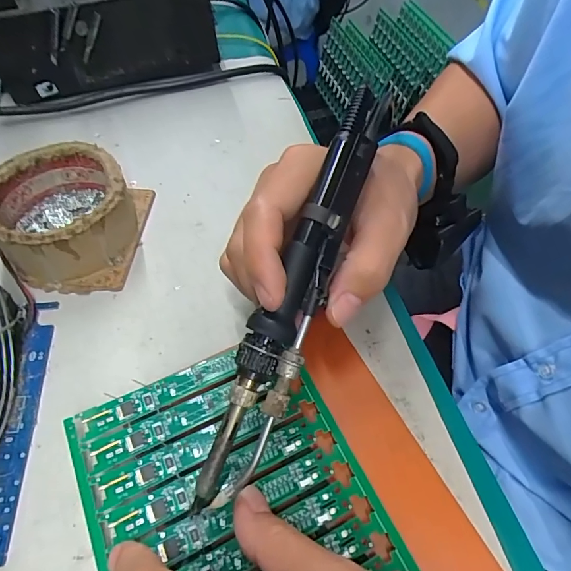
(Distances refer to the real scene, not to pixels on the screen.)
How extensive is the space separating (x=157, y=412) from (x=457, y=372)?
0.969 ft

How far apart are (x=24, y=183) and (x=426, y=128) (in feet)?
0.900

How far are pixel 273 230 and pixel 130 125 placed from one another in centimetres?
23.3

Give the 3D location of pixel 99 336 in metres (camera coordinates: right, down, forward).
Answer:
(-0.110, 0.030, 0.257)

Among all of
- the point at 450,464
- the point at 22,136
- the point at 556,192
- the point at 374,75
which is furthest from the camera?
the point at 374,75

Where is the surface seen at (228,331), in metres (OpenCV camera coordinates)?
(-0.034, 0.027, 0.259)

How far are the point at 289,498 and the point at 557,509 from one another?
0.927ft

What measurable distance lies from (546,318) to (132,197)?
0.317m

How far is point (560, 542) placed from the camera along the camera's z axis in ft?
1.146

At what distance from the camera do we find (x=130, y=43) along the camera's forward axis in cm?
35.1

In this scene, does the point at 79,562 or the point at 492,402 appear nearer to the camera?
the point at 79,562

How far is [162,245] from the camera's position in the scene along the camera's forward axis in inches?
11.54

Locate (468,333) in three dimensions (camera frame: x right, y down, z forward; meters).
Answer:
(0.171, 0.045, 0.405)

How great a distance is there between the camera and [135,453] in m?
0.209

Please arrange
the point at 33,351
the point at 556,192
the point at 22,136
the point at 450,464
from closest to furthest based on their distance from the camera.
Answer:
the point at 450,464 < the point at 33,351 < the point at 556,192 < the point at 22,136

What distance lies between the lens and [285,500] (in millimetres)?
201

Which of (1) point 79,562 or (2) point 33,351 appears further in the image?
(2) point 33,351

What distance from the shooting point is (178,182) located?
32.4 centimetres

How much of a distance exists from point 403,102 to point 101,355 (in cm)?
66.0

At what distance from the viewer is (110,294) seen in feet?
0.893

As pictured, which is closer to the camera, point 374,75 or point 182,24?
point 182,24

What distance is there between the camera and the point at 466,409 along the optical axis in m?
0.394

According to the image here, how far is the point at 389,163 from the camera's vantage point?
0.248 metres
